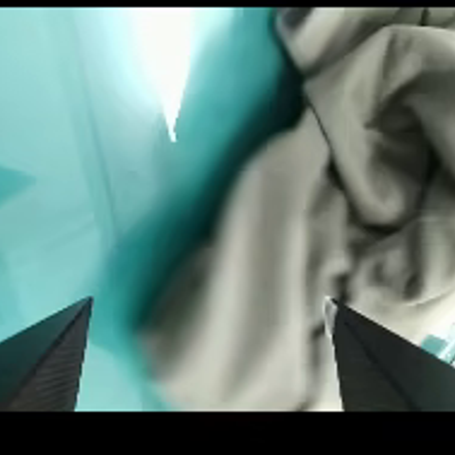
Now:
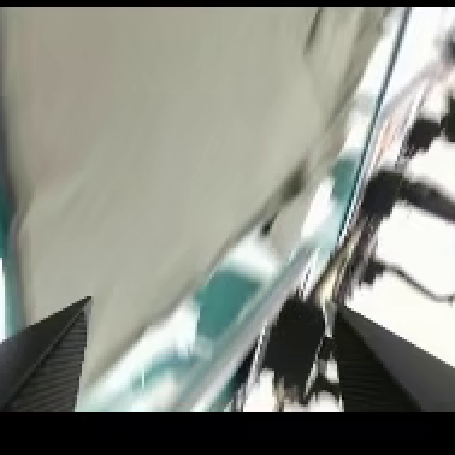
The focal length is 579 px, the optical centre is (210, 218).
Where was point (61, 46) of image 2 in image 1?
out of view
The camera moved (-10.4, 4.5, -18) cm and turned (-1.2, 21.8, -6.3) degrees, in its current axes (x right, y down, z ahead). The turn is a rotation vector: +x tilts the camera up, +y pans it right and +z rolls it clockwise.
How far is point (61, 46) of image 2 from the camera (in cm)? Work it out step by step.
Match in image 1: out of view, so can't triangulate
Estimated depth ≈ 23.6 cm
